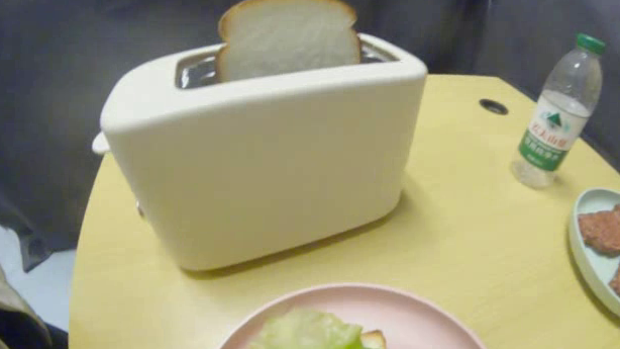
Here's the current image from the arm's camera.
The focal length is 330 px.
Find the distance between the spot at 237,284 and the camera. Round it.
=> roughly 25 cm
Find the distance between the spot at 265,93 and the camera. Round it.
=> roughly 17 cm
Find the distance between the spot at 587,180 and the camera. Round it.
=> roughly 36 cm
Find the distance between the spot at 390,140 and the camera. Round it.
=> roughly 22 cm
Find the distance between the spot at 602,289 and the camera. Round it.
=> roughly 19 cm
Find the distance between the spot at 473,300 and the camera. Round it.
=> roughly 23 cm
